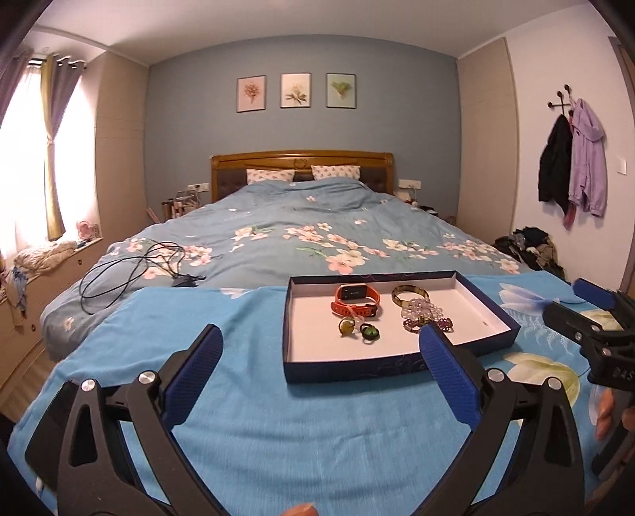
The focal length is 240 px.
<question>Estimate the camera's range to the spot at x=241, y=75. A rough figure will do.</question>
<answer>1.9 m</answer>
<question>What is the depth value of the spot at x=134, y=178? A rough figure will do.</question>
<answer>2.0 m</answer>
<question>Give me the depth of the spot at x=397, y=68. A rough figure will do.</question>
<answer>1.9 m</answer>
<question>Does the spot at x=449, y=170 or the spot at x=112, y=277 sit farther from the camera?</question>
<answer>the spot at x=449, y=170</answer>
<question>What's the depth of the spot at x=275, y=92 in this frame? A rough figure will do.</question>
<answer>2.0 m</answer>
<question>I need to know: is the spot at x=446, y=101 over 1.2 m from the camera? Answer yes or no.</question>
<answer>yes</answer>
